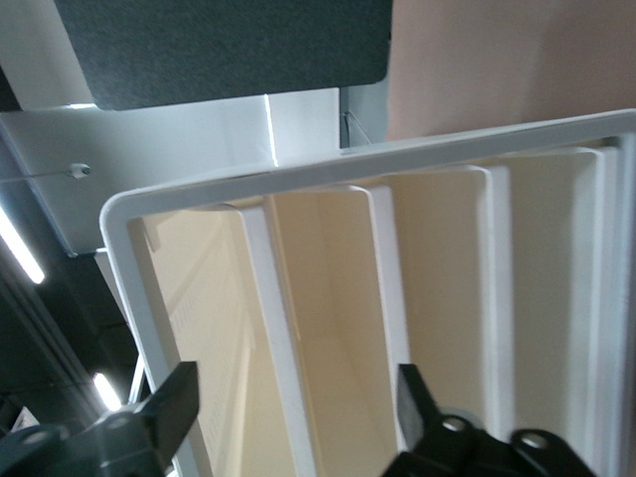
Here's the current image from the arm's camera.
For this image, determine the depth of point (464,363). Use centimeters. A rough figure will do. 28
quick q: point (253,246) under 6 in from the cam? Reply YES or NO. NO.
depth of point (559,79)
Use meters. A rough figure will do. 0.28
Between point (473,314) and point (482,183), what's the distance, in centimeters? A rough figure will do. 9
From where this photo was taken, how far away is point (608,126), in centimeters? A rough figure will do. 21
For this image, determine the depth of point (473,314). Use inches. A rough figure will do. 10
